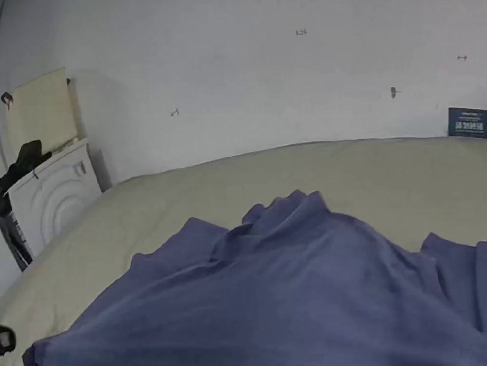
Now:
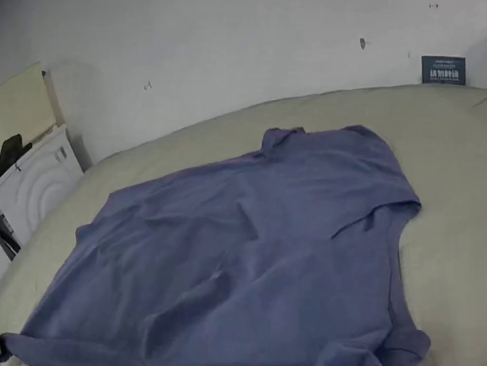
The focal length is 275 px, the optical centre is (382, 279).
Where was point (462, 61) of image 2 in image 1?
[486, 113]
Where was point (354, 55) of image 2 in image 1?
[384, 103]
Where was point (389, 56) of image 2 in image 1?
[418, 106]
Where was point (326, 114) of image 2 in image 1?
[366, 166]
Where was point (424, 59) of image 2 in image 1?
[451, 111]
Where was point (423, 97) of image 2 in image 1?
[456, 153]
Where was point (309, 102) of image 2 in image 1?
[343, 149]
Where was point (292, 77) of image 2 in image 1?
[322, 120]
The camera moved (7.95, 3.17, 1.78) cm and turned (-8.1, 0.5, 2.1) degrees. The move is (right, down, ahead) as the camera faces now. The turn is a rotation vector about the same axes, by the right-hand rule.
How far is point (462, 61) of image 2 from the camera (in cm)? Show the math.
Match in image 1: (486, 113)
Lens distortion: too large to triangulate
Depth ≈ 82.7 cm
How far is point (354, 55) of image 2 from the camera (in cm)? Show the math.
Match in image 1: (384, 103)
Lens distortion: too large to triangulate
Depth ≈ 80.9 cm
